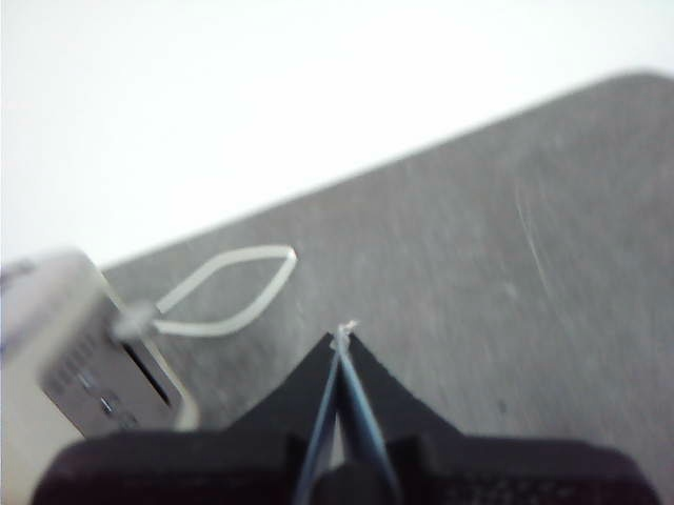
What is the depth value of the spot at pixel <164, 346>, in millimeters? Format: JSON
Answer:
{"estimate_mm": 545}
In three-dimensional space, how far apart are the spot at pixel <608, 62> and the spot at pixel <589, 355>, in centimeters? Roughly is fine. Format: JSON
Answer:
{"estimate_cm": 57}
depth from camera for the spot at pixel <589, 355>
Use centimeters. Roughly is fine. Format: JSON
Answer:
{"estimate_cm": 33}
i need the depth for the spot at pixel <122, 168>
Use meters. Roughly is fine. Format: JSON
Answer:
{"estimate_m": 0.78}
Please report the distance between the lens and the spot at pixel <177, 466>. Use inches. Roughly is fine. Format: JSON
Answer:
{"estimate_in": 2}
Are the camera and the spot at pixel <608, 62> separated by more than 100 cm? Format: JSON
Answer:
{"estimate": false}
